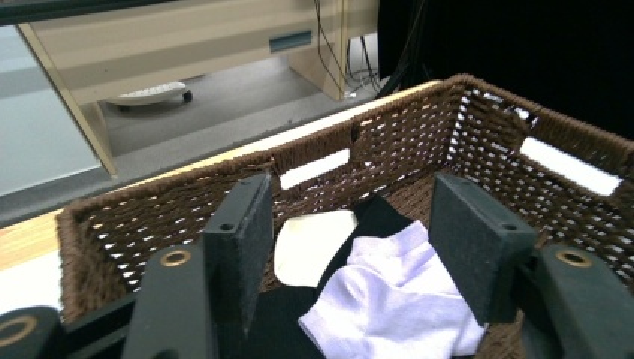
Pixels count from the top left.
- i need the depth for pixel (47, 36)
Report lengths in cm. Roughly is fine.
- about 106 cm
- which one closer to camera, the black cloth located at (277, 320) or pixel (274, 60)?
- the black cloth located at (277, 320)
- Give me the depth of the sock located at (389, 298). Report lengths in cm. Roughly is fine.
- about 24 cm
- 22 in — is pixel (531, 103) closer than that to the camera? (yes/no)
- yes
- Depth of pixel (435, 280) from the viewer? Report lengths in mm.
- about 258 mm
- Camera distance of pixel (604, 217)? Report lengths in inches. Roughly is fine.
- about 11 in
